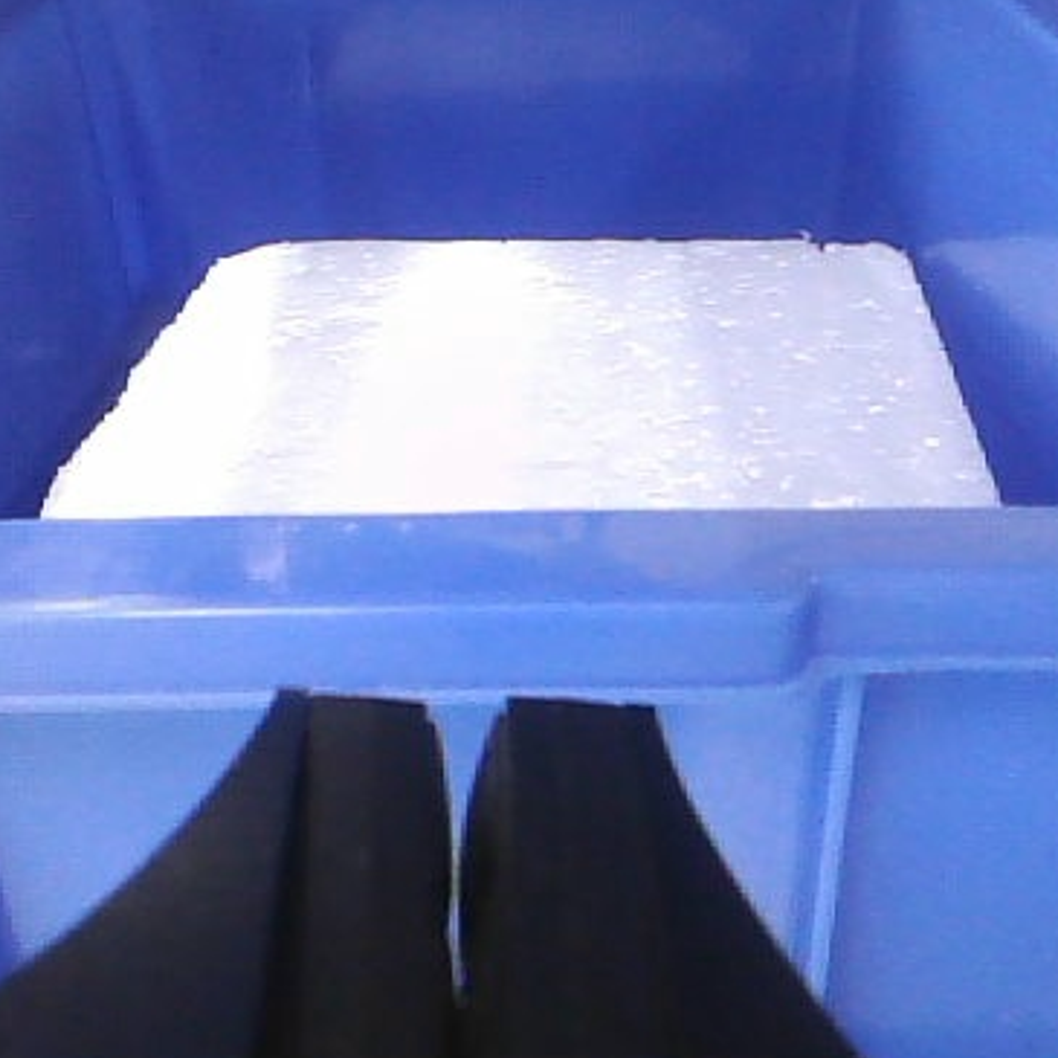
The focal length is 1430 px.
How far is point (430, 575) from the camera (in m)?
0.170
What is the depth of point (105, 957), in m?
0.081
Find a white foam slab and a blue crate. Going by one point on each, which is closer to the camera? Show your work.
White foam slab: pixel (526, 375), depth ≈ 42.1 cm
Blue crate: pixel (398, 633), depth ≈ 16.8 cm
Depths: 16.8 < 42.1
Answer: blue crate
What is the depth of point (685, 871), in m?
0.095
